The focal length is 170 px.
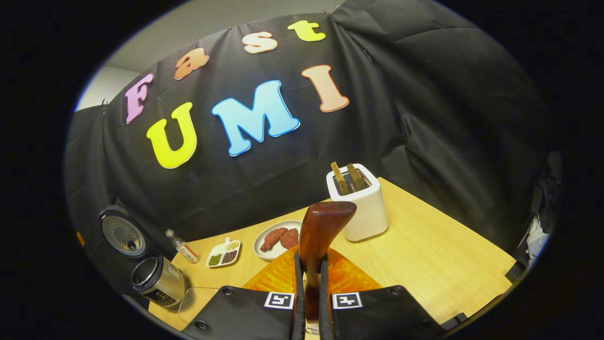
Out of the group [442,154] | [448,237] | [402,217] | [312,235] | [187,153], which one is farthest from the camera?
[187,153]

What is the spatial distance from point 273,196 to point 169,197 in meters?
0.620

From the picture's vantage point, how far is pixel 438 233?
27.4 cm

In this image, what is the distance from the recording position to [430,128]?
0.611 metres

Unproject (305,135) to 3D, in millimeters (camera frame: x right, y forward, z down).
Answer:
(16, 785, -188)

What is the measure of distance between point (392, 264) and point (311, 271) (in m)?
0.289

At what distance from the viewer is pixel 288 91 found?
2.441ft

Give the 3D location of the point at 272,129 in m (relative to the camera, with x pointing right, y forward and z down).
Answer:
(-0.138, 0.764, -0.217)

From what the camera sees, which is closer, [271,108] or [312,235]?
[312,235]

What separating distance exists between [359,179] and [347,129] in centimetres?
50.9

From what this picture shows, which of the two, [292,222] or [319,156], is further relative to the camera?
[319,156]

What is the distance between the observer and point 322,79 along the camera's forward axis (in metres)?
0.748

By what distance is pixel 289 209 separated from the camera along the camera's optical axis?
0.837m

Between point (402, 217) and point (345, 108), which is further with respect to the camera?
point (345, 108)

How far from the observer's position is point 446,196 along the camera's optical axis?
0.554 m

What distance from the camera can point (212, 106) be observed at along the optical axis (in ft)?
2.351

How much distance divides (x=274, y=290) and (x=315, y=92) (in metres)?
0.861

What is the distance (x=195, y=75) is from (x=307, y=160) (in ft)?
2.780

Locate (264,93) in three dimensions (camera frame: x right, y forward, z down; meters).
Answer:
(-0.188, 0.732, -0.425)

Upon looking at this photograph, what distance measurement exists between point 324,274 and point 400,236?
0.361m

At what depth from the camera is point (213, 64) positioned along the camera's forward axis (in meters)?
0.664

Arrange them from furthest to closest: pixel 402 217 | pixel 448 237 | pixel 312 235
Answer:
pixel 402 217 → pixel 448 237 → pixel 312 235

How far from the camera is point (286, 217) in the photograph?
2.209ft
